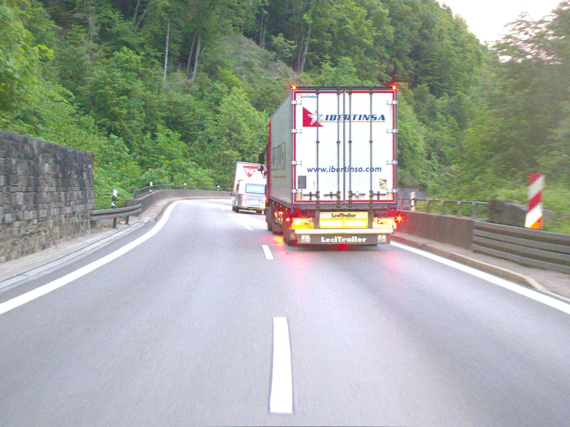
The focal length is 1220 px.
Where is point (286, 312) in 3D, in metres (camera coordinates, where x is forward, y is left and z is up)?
(15.32, -0.02, -1.24)

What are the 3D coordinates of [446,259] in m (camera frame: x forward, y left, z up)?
(26.75, -3.56, -1.00)

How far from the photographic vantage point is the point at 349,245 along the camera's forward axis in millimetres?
28455

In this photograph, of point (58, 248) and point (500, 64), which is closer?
point (58, 248)

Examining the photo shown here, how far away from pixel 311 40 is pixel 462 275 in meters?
8.43

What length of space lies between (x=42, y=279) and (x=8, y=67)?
37.0ft

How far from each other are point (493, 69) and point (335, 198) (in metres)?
17.9

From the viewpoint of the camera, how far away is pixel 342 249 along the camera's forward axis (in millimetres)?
30249

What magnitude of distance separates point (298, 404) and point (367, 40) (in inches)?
788

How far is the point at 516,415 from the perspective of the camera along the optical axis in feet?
27.5

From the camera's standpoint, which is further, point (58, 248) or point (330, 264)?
point (58, 248)

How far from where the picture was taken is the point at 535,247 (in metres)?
22.1

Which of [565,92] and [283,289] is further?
[565,92]

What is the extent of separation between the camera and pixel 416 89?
28.3 meters

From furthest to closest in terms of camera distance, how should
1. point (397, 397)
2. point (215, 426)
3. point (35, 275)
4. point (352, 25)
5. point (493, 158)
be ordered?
point (493, 158) → point (352, 25) → point (35, 275) → point (397, 397) → point (215, 426)

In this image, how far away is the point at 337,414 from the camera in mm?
8415

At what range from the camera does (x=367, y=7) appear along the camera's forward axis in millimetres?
27977

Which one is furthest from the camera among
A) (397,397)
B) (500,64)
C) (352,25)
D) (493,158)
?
(493,158)

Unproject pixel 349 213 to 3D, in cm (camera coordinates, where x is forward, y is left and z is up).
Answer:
(2847, -151, 0)

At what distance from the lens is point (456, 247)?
1149 inches

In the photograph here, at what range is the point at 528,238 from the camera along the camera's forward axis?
22775 mm

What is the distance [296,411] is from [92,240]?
2545 cm

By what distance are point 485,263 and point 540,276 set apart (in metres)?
3.48
